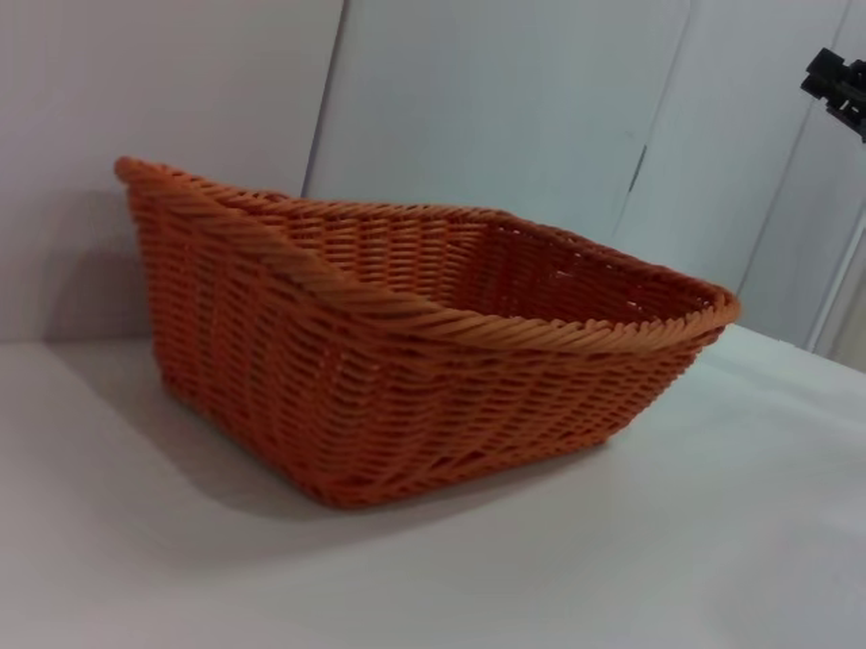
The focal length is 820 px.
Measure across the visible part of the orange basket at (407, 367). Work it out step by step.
Physical size ≈ 27.4 cm
Edges: (151, 320), (659, 393)
Size in pixels = sqrt((659 - 151)^2 + (393 - 320)^2) = 513 px
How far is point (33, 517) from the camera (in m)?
0.294
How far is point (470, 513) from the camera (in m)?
0.375
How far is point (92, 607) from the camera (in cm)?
25.8
